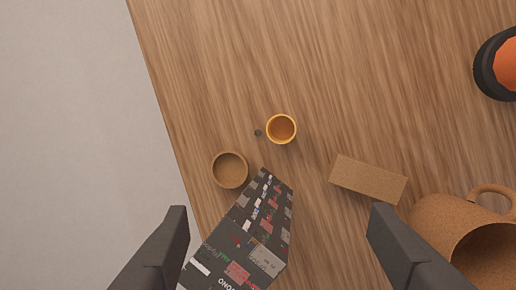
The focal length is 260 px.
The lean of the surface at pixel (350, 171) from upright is 90°.
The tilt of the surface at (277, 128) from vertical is 90°.
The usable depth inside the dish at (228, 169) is 0.5 inches.
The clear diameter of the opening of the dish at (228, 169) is 1.9 inches.
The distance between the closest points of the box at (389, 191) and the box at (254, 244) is 2.0 inches.
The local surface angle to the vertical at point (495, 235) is 2°.
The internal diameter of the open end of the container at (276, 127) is 1.4 inches.
